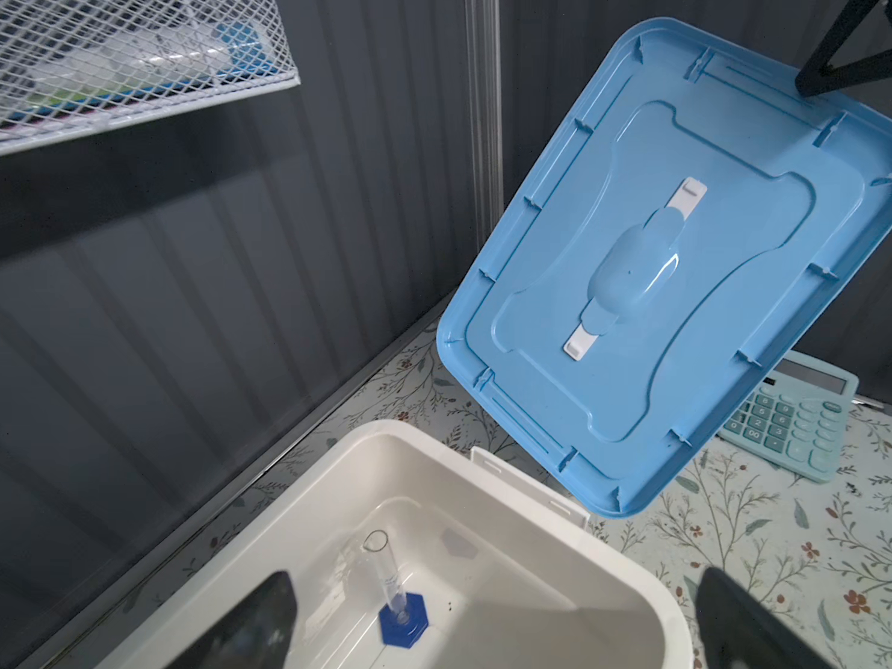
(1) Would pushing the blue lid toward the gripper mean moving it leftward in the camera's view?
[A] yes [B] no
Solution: [A] yes
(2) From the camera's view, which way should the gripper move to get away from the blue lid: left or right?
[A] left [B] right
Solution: [A] left
